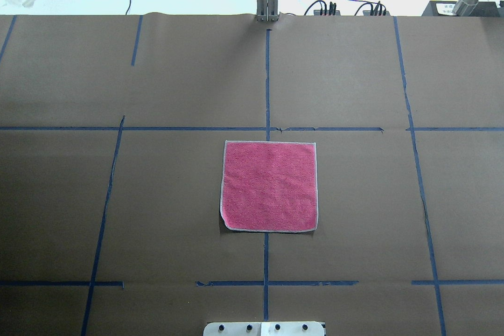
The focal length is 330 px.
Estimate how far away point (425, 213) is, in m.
0.818
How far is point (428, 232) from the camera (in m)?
0.795
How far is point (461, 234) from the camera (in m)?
0.796
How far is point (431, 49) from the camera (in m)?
0.992
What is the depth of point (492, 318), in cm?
73.3
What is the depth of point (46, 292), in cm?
73.9
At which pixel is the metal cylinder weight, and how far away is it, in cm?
(462, 8), 107.7 cm
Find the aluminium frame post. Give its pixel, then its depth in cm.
(267, 10), 99.0 cm
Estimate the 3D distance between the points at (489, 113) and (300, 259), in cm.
67.2
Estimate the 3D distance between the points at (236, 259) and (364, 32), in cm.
77.8
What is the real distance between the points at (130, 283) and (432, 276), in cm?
70.3
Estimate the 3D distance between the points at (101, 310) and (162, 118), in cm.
49.4
